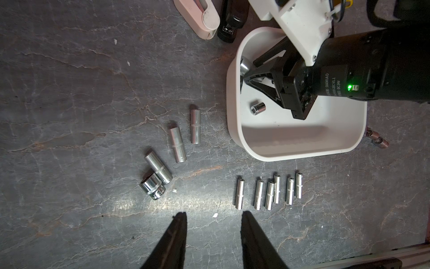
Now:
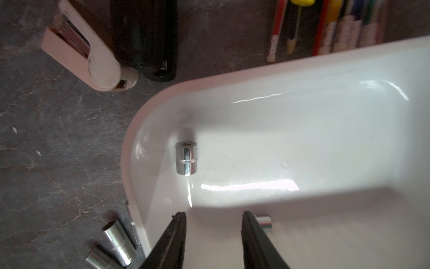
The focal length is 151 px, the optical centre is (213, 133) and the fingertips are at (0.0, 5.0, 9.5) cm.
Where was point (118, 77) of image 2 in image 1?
[217, 26]
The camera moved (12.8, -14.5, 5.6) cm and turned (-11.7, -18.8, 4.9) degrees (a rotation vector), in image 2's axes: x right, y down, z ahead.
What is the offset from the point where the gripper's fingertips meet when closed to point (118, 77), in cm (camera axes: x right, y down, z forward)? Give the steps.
In image 1: (217, 26)
Lens distortion: small
Without the rotation = (217, 26) rotated by (11.7, 18.8, -4.9) degrees = (262, -41)
Parallax in x = 262 - 118 = 144 px
Pixels from centre = 262 - 213 = 49 px
Depth = (focal length · move right - pixels from centre · move ahead) / parallax = (151 · 12.8 - 49 · 5.6) / 144 = (1932.8 - 274.4) / 144 = 1658.4 / 144 = 11.5 cm
Right of the camera ≈ -7.3 cm
Down from the camera ≈ -4.0 cm
From the fingertips = (right, down, depth) - fingertips = (-7.3, -4.0, 11.5) - (0.0, 5.0, 9.5) = (-7.3, -9.0, 2.0) cm
Between the fingers? no
